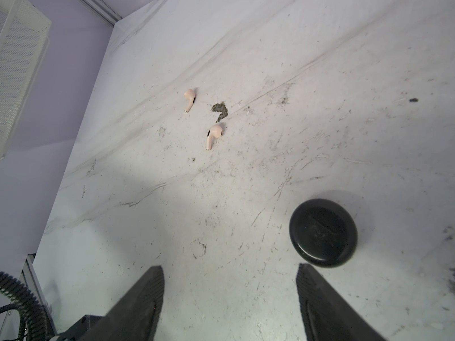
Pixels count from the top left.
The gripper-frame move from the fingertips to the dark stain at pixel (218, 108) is 0.6 inches to the left, 1.5 inches up and 8.2 inches forward.
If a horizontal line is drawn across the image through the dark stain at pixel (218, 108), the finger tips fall below it.
